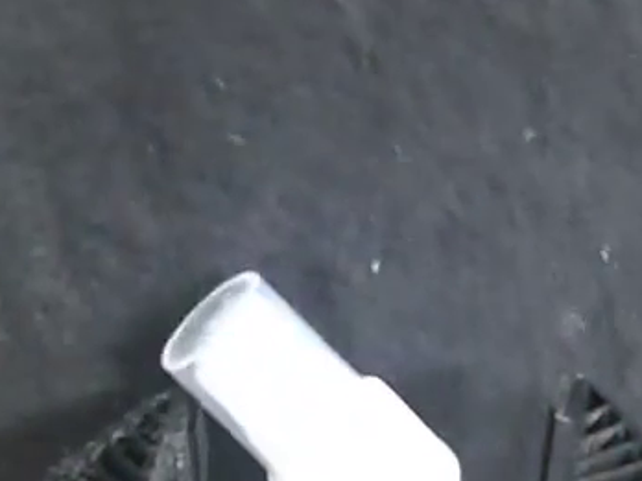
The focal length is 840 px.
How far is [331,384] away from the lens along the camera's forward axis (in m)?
0.123

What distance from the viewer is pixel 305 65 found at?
12.0 centimetres

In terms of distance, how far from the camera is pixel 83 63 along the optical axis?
0.112 metres

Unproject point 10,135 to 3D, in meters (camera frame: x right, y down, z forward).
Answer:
(-0.041, -0.014, 0.111)

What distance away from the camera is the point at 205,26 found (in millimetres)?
115

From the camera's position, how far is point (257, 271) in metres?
0.124

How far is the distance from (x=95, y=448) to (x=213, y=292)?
1.12 inches

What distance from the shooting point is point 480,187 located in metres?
0.130

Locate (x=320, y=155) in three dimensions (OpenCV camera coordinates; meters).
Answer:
(0.000, -0.012, 0.123)

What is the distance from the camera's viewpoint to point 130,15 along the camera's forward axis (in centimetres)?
11.2

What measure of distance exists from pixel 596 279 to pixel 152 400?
0.074 meters

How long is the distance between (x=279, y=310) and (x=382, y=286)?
0.057ft

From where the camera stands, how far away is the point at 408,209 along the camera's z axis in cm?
12.8

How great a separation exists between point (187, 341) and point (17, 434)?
28 millimetres

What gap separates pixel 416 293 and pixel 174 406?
4.1cm

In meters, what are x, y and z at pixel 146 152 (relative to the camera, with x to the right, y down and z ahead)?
(-0.024, -0.012, 0.116)

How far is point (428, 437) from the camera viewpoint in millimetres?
126
